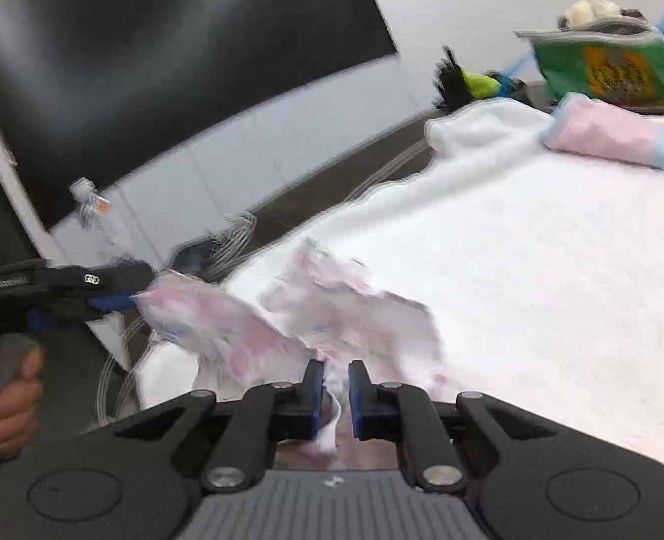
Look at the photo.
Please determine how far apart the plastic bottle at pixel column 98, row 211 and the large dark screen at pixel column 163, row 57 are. About 154 cm
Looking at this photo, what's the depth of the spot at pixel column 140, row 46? About 144 cm
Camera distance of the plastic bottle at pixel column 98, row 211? About 46 cm
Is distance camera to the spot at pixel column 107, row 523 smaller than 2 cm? No
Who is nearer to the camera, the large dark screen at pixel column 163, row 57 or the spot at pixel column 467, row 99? The spot at pixel column 467, row 99
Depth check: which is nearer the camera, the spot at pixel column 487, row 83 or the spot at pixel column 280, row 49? The spot at pixel column 487, row 83
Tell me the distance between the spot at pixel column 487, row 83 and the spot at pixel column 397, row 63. About 186 cm
